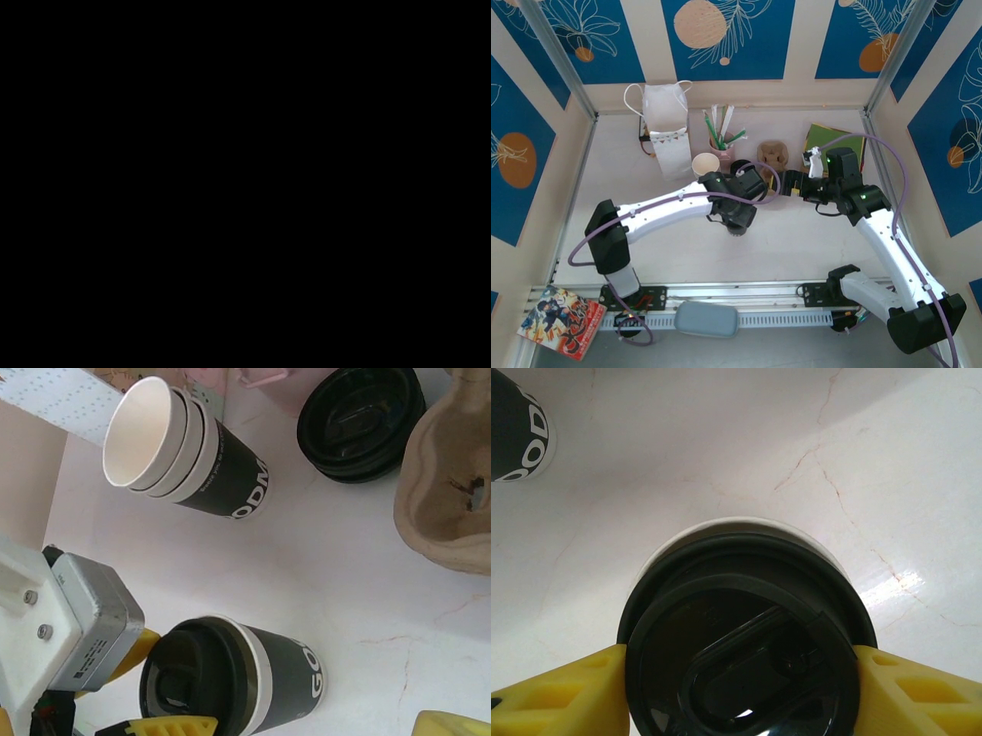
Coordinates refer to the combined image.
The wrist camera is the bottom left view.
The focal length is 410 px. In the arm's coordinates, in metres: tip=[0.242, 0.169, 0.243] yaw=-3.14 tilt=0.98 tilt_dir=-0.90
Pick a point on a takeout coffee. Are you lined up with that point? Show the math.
Takeout coffee: at (280, 671)
Spot straight below the gripper: (455, 701)
Offset right in the image ≈ -0.080 m
Offset up in the image ≈ 0.018 m
Image right, in the arm's axes = (cos(yaw), sin(yaw)) = (cos(-3.14), sin(-3.14)) = (-1.000, -0.002)
Image up, in the arm's axes = (-sin(yaw), cos(yaw)) = (0.002, -1.000)
Move = offset right * image right + offset up * image up = -0.080 * (-1.000, -0.002) + 0.018 * (0.002, -1.000) = (0.080, -0.018) m
Goal = tip + move = (0.242, 0.169) + (0.080, -0.018) = (0.322, 0.151) m
Length of the move = sqrt(0.080^2 + (-0.018)^2) = 0.082 m
Lined up (within 0.02 m)? 0.082 >= 0.02, so no
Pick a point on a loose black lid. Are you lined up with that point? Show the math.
Loose black lid: at (360, 416)
Spot straight below the gripper: (455, 701)
Offset right in the image ≈ -0.032 m
Offset up in the image ≈ 0.211 m
Image right, in the arm's axes = (cos(yaw), sin(yaw)) = (cos(-3.14), sin(-3.14)) = (-1.000, -0.002)
Image up, in the arm's axes = (-sin(yaw), cos(yaw)) = (0.002, -1.000)
Move = offset right * image right + offset up * image up = -0.032 * (-1.000, -0.002) + 0.211 * (0.002, -1.000) = (0.032, -0.211) m
Goal = tip + move = (0.242, 0.169) + (0.032, -0.211) = (0.274, -0.042) m
Length of the move = sqrt(0.032^2 + (-0.211)^2) = 0.213 m
Lined up (within 0.02 m)? 0.213 >= 0.02, so no
